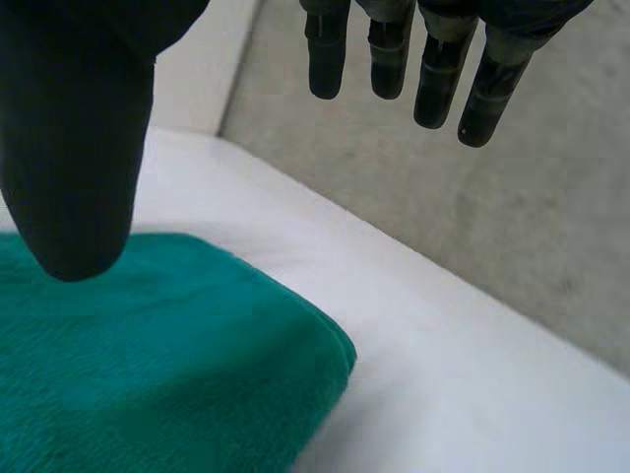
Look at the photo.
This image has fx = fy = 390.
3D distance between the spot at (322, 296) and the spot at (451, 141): 0.380 meters
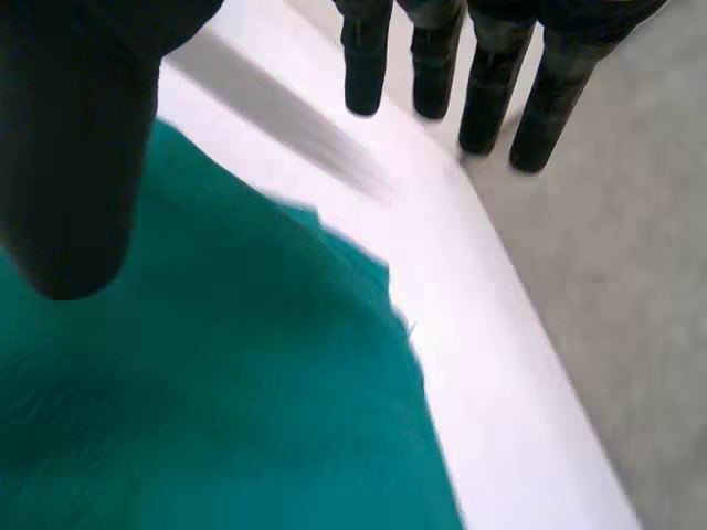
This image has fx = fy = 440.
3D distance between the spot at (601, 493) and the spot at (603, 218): 0.380 meters
